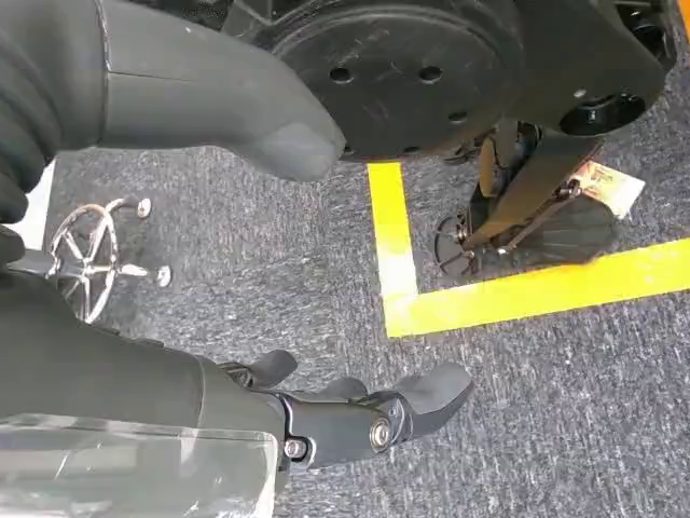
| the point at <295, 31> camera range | 15.7 cm. |
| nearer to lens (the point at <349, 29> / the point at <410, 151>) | The point at <349, 29>. |
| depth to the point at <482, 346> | 67.8 cm. |
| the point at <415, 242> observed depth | 76.4 cm. |
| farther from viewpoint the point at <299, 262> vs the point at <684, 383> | The point at <299, 262>. |
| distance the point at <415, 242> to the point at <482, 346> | 19.7 cm. |
